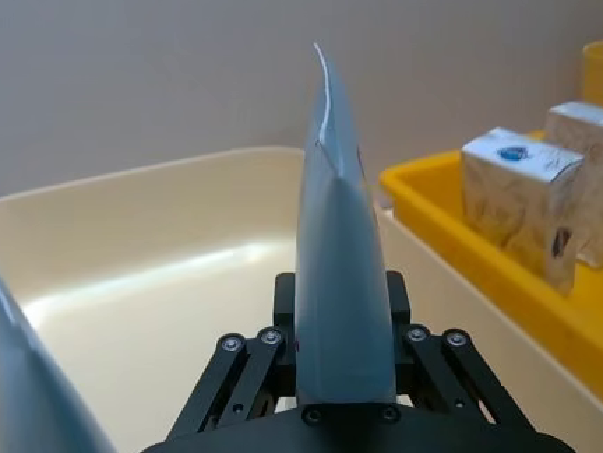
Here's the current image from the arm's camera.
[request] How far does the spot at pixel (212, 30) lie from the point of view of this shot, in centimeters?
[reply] 35.3 centimeters
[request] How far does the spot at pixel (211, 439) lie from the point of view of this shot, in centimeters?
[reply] 12.1 centimeters
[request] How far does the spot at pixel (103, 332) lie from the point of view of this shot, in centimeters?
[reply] 35.4 centimeters
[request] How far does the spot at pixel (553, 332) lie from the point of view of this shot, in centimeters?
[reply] 24.5 centimeters
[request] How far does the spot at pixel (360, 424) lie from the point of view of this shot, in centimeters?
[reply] 11.8 centimeters
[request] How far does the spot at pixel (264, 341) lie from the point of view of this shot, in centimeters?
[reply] 15.4 centimeters
